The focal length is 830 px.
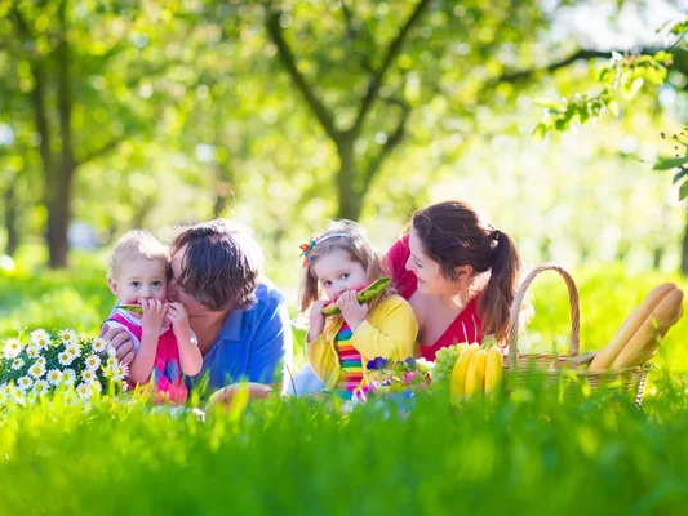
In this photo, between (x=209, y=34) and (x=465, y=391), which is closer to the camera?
(x=465, y=391)

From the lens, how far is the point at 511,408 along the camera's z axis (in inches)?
98.1

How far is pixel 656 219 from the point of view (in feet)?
121

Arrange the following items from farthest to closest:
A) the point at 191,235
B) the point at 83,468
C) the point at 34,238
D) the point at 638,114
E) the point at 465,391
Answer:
the point at 34,238, the point at 638,114, the point at 191,235, the point at 465,391, the point at 83,468

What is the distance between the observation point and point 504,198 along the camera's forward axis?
36804 millimetres

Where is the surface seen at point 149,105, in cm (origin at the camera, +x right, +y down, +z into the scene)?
(-421, -330, 1784)

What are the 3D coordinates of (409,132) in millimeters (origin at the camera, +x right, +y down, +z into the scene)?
(1192, -2279, 15031)

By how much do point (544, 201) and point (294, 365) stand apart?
3608 cm

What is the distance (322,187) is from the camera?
21.7 meters

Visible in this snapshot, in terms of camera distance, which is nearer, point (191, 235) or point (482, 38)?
point (191, 235)

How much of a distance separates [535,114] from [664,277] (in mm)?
6018

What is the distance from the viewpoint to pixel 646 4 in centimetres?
1236

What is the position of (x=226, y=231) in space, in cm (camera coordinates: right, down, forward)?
(-61, -14, 433)

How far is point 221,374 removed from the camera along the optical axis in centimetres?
445

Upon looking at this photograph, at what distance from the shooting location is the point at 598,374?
127 inches

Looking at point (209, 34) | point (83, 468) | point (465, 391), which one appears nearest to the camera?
point (83, 468)

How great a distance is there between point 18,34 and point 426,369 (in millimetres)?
11635

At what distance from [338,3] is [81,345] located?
10357 mm

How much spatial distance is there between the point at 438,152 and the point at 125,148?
27.7ft

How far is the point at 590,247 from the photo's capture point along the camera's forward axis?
4249 cm

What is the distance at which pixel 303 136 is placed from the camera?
19147 mm

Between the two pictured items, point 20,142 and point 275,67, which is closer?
point 275,67

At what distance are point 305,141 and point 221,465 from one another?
17979 millimetres
